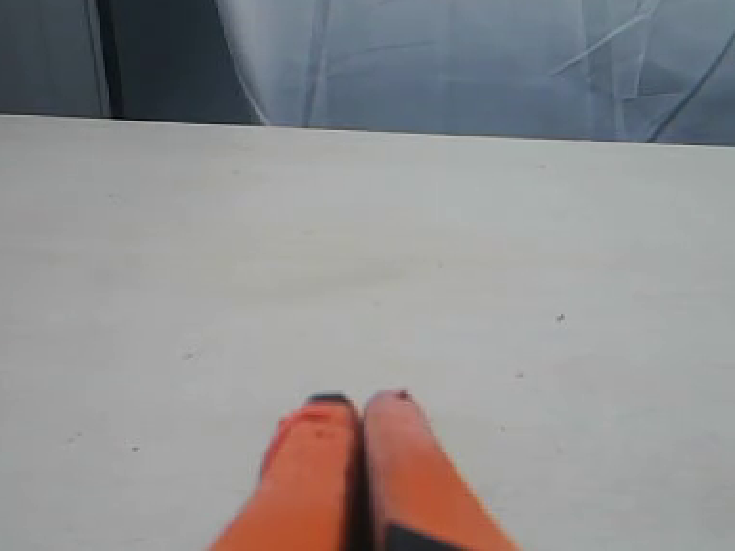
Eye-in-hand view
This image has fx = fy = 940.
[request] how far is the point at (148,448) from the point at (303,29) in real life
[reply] ~0.431 m
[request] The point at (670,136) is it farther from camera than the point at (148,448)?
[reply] yep
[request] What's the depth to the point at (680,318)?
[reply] ~0.494 m
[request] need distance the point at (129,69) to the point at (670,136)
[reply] ~0.614 m
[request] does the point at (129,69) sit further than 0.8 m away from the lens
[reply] yep
